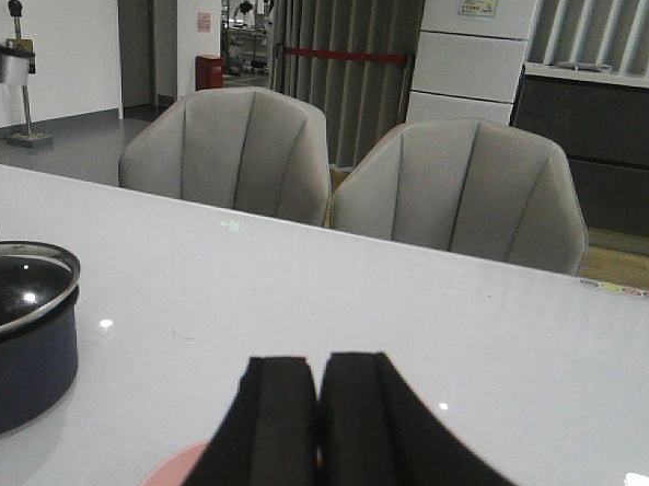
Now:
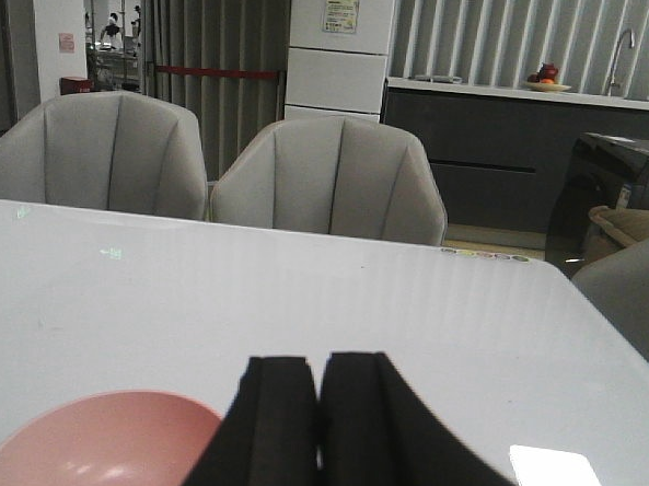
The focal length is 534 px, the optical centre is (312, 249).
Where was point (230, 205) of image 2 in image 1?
[351, 207]
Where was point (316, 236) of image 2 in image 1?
[440, 254]
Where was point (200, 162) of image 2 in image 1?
[325, 161]
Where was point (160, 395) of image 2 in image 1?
hidden
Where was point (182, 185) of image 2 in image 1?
[305, 185]
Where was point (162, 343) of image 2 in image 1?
hidden
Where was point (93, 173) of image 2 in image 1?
[224, 166]
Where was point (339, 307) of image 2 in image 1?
[463, 343]
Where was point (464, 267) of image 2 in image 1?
[607, 306]
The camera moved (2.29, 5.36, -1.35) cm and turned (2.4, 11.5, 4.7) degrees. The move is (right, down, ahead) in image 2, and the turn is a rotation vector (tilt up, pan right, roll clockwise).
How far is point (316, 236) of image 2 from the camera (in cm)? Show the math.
Same point in image 1: (440, 254)
Lens distortion: small
With the camera's turn undone = (440, 254) rotated by (-2.4, -11.5, -4.7) degrees = (332, 270)
Parallax in y = 270 - 236 = 34 px
Pixels from centre = 270 - 249 = 21 px
Depth = (focal length * move down - pixels from centre * move ahead) / parallax = (534 * 5.36 - 21 * (-1.35)) / 34 = (2862.24 - (-28.35)) / 34 = 2890.59 / 34 = 85.0 cm
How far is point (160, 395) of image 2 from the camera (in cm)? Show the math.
Same point in image 1: hidden, so can't triangulate
Depth by eye ≈ 34.3 cm
